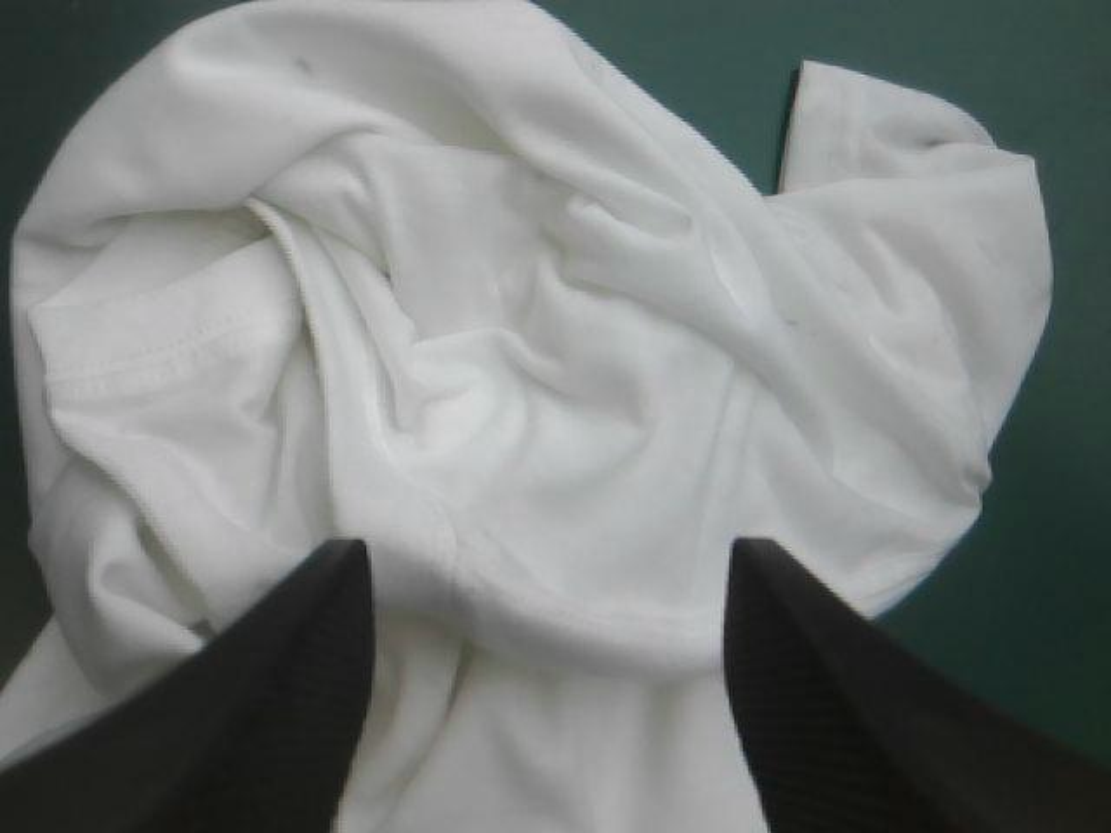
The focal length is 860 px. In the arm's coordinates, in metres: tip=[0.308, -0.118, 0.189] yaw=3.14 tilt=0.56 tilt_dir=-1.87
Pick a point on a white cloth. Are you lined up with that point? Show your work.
White cloth: pixel (499, 377)
Where the gripper would land: (479, 563)
Error right in the image ≈ 0.007 m
Error up in the image ≈ 0.051 m
Image right, in the arm's axes = (cos(yaw), sin(yaw)) = (cos(3.14), sin(3.14)) = (-1.000, 0.002)
Image up, in the arm's axes = (-sin(yaw), cos(yaw)) = (-0.002, -1.000)
Move = error right * image right + error up * image up = 0.007 * (-1.000, 0.002) + 0.051 * (-0.002, -1.000) = (-0.007, -0.051) m
Goal = tip + move = (0.308, -0.118) + (-0.007, -0.051) = (0.301, -0.169) m
Length of the move = sqrt((-0.007)^2 + (-0.051)^2) = 0.051 m
Lined up (within 0.02 m)? 0.051 >= 0.02, so no
